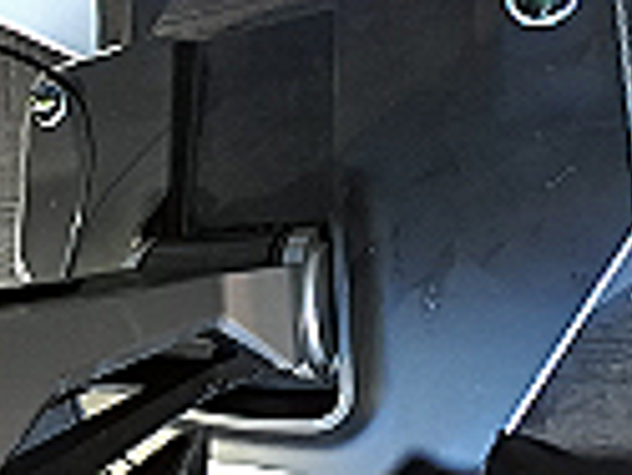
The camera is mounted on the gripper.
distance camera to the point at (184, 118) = 50.3 centimetres
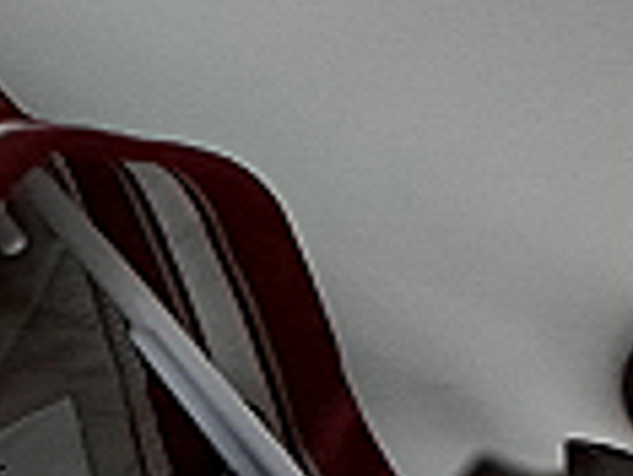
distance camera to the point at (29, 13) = 18.7 centimetres
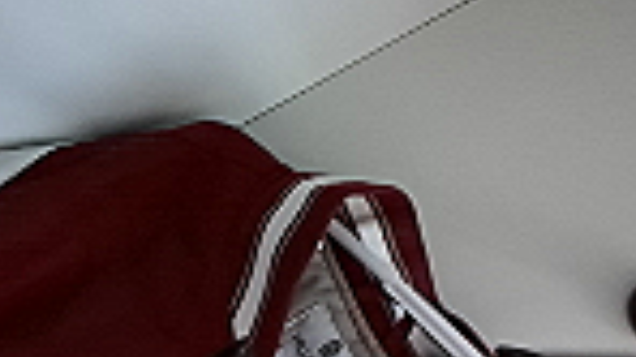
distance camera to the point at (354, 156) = 28.8 centimetres
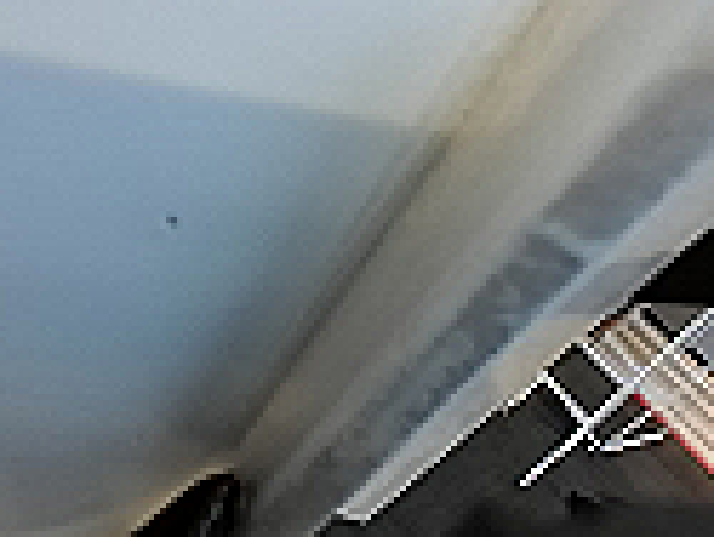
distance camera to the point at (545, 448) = 182.9 centimetres
